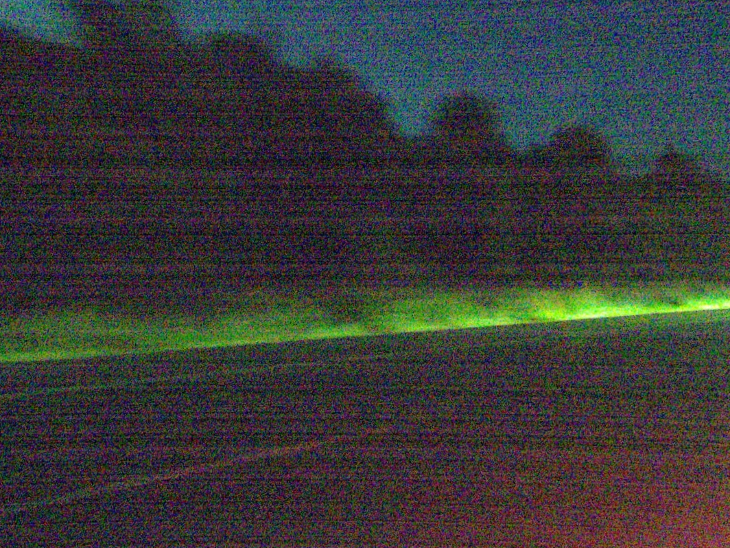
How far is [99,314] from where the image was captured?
1261cm

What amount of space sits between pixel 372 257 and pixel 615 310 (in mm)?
10085

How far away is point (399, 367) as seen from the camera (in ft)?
36.0

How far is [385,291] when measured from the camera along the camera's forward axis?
706 inches

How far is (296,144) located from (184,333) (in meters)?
12.3

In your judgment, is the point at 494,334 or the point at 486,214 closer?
the point at 494,334

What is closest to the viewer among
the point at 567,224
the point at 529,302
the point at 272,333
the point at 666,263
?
the point at 272,333

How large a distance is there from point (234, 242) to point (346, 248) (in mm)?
4765

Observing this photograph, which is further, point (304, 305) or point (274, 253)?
point (274, 253)

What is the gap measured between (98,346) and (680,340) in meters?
12.7

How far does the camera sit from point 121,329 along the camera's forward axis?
41.0ft

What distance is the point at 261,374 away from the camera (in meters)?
9.88

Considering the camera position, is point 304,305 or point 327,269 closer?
point 304,305

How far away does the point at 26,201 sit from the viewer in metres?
14.2

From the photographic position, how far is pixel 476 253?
2808 cm

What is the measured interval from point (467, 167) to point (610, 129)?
22.8 metres

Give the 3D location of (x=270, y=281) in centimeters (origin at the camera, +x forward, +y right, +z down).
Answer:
(1833, -258, 20)

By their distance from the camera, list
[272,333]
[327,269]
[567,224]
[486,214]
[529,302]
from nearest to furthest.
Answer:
[272,333] < [327,269] < [529,302] < [486,214] < [567,224]

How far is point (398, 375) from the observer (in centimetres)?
1000

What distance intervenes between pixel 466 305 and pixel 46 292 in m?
12.1

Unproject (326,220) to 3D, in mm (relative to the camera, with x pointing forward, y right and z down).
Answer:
(25568, -1489, -1931)

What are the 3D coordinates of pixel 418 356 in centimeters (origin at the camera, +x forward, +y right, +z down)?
(1248, 93, 142)

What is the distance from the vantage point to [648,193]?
4484 cm
